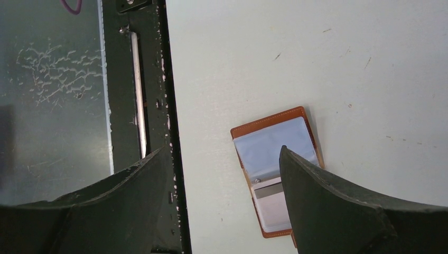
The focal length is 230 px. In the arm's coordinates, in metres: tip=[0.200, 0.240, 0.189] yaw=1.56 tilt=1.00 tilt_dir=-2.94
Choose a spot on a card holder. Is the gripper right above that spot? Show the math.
Card holder: pixel (260, 137)
Spot straight below the gripper: (261, 149)
Error right in the picture ~ 0.000 m
Error up in the picture ~ 0.016 m
Picture right, in the arm's axes = (cos(yaw), sin(yaw)) = (cos(1.56), sin(1.56)) = (0.011, 1.000)
Picture up, in the arm's axes = (-sin(yaw), cos(yaw)) = (-1.000, 0.011)
Move = error right * picture right + error up * picture up = 0.000 * (0.011, 1.000) + 0.016 * (-1.000, 0.011) = (-0.016, 0.000) m
Target = tip + move = (0.200, 0.240) + (-0.016, 0.000) = (0.184, 0.240) m
Length of the move = sqrt((-0.016)**2 + 0.000**2) = 0.016 m
Lined up (within 0.02 m)? 0.016 < 0.02, so yes
